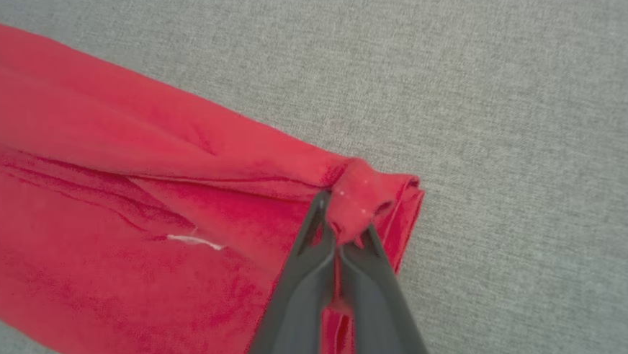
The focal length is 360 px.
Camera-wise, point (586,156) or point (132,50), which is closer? point (586,156)
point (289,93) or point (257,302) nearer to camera point (257,302)
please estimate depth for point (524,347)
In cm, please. approximately 13.4 centimeters
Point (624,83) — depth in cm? approximately 15.1 centimeters
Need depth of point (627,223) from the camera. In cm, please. approximately 13.6 centimeters
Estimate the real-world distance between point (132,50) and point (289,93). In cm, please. approximately 10.3 centimeters
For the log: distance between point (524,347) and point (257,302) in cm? approximately 10.8 centimeters
